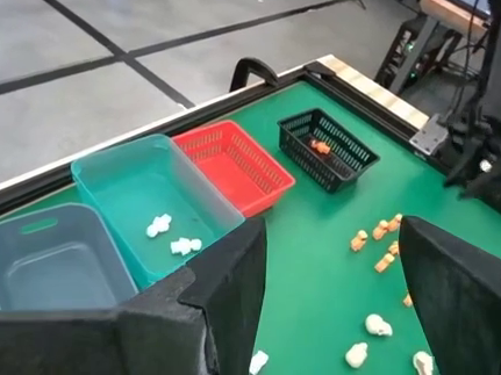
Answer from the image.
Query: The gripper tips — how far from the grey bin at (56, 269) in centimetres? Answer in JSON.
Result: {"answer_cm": 40.6}
